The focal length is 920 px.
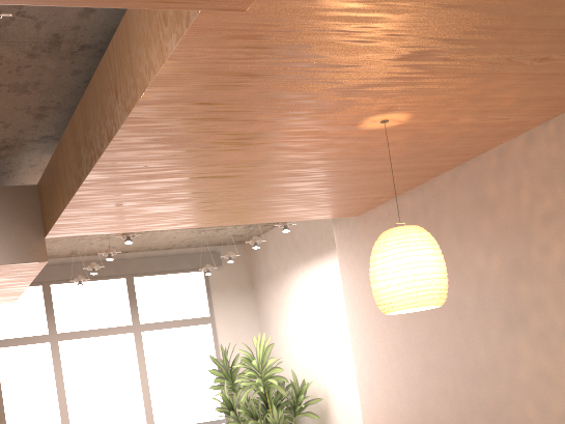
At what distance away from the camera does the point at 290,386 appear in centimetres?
1105

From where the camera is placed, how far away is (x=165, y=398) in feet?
37.1

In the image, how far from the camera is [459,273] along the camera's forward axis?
646cm

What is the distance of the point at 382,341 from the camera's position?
7531 millimetres

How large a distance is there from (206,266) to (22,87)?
569 centimetres

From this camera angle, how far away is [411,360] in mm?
7120

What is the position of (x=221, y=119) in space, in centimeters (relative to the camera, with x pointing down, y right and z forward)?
(-44, -30, 460)

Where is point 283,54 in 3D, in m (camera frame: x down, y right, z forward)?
(-0.63, 0.01, 3.85)

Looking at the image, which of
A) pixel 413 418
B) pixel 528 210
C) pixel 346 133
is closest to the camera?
pixel 346 133

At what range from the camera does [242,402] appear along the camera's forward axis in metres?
10.8

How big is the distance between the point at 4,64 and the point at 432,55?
2.39 metres

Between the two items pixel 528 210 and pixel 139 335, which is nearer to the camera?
pixel 528 210

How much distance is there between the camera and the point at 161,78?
12.9 ft

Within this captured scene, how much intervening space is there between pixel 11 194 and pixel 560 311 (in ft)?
12.9

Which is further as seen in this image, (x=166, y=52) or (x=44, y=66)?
(x=44, y=66)

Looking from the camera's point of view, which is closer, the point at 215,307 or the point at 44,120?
the point at 44,120

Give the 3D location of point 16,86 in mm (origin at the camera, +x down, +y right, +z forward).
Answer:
(-707, -1531, 5493)

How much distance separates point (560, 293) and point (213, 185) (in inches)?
89.1

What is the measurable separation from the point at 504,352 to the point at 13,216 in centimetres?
362

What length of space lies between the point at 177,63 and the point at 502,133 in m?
2.59

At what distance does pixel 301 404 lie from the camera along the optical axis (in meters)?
10.3

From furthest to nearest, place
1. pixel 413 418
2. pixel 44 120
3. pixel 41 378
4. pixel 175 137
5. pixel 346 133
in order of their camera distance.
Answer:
pixel 41 378 > pixel 413 418 > pixel 44 120 > pixel 346 133 > pixel 175 137

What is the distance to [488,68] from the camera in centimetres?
442
